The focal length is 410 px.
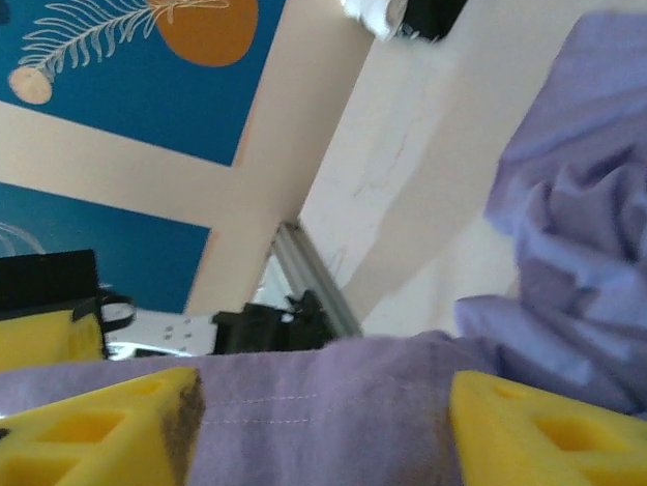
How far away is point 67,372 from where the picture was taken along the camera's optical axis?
13.4 cm

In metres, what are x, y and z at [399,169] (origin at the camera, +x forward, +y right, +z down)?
(0.493, 0.091, -0.089)

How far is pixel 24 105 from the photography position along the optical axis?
1.902 ft

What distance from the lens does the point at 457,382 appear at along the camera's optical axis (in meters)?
0.090

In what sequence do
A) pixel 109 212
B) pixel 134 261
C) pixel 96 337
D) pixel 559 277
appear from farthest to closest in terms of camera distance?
pixel 134 261 > pixel 109 212 > pixel 559 277 > pixel 96 337

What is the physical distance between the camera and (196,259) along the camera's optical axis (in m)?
0.784

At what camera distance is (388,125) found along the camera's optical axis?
534 mm

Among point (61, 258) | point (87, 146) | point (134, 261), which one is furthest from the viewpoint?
point (134, 261)

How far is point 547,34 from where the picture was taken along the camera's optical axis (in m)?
0.343

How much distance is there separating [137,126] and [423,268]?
0.502 meters

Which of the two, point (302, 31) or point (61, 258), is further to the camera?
point (302, 31)

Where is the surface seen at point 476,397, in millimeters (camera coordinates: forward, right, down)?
(80, 30, 30)

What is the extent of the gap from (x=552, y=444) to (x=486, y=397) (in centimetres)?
1.5

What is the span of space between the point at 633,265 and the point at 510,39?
26.5 cm

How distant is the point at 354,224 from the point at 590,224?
0.341 m

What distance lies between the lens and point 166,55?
605 millimetres

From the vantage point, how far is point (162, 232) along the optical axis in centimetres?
73.5

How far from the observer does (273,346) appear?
1.578ft

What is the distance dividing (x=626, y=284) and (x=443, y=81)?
0.318 metres

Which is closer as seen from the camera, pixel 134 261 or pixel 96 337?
pixel 96 337

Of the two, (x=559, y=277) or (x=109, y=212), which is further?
(x=109, y=212)

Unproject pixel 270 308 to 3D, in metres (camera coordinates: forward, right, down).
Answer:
(0.502, -0.065, 0.080)

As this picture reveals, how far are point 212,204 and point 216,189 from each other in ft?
0.102
